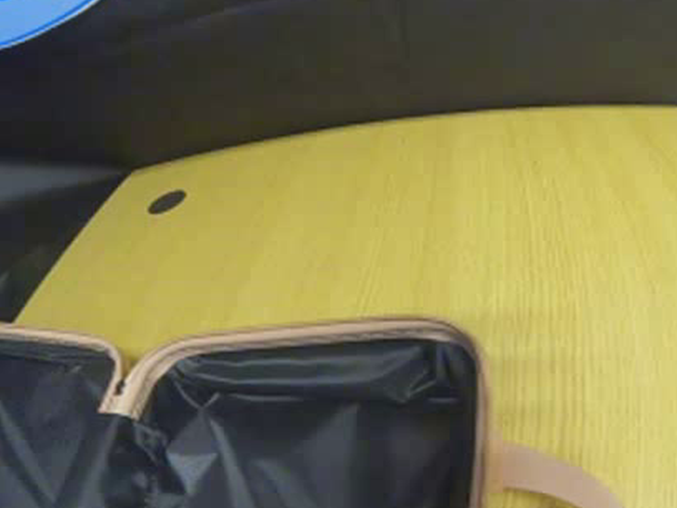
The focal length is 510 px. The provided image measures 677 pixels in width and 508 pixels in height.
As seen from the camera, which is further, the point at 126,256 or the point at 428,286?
the point at 126,256

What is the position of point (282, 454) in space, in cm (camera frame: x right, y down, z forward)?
(-3.4, 14.1, 29.1)

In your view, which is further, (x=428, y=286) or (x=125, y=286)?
(x=125, y=286)

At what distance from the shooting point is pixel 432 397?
0.284 meters

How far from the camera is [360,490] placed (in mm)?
257

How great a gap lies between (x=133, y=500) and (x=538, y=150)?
533 millimetres

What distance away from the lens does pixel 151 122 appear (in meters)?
0.623

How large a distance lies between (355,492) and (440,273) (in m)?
0.211

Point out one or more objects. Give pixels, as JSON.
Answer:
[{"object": "pink suitcase", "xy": [467, 414]}]

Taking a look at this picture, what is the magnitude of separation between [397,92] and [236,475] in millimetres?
511

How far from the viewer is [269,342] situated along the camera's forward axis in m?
0.298

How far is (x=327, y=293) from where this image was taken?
421 millimetres

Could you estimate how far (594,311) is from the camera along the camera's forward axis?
0.328 m

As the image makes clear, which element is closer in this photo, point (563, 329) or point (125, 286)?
point (563, 329)

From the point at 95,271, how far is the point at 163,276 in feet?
0.420

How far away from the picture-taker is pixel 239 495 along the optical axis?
274 mm

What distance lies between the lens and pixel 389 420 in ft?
0.941

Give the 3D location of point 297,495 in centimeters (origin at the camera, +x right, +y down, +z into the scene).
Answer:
(-2.3, 16.0, 26.5)
